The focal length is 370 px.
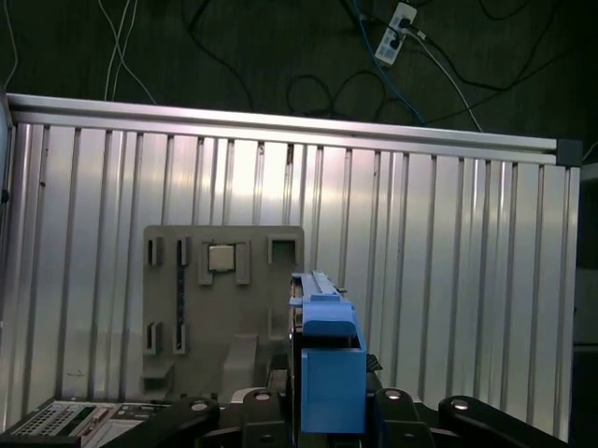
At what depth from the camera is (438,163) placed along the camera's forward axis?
0.517 meters

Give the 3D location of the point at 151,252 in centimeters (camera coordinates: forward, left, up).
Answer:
(46.2, 18.1, -3.0)

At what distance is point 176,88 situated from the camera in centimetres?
133.1

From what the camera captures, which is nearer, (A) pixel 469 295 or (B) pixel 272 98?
(A) pixel 469 295

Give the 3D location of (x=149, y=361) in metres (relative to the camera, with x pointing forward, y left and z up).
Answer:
(0.465, 0.187, -0.169)

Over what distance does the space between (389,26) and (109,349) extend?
55.48 inches

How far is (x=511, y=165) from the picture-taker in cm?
52.4

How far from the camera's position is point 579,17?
145.8 centimetres

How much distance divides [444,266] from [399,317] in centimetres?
9.5

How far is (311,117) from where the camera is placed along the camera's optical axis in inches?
53.72

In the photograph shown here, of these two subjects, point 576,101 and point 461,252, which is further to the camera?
point 576,101

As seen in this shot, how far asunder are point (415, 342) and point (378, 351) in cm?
5.3

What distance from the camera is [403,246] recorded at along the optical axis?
51.1cm

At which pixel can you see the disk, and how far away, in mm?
(325, 359), 118 mm

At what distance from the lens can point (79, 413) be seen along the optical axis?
1.426 feet

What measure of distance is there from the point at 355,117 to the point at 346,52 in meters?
0.243

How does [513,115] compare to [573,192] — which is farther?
[513,115]

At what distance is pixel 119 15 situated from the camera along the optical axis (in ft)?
4.345
